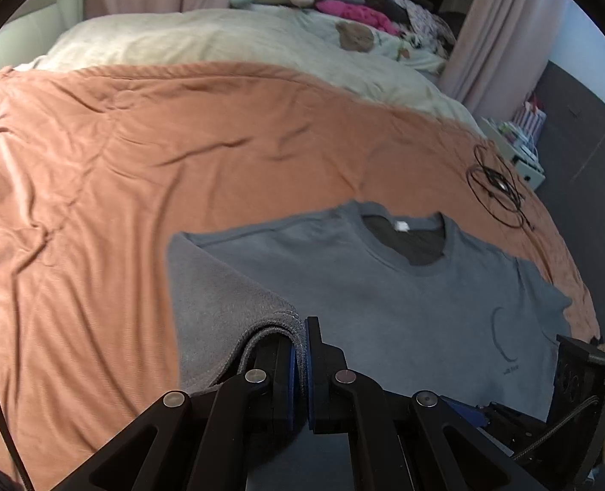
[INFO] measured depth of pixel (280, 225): 0.305 meters
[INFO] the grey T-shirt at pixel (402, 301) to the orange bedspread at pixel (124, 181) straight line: 0.395 meters
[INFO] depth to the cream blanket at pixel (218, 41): 0.433 meters
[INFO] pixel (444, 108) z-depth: 0.621 meters
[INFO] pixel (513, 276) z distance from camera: 0.347 meters
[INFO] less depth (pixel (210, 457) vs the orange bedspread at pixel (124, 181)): pixel (210, 457)
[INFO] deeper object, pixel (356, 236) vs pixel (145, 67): pixel (145, 67)
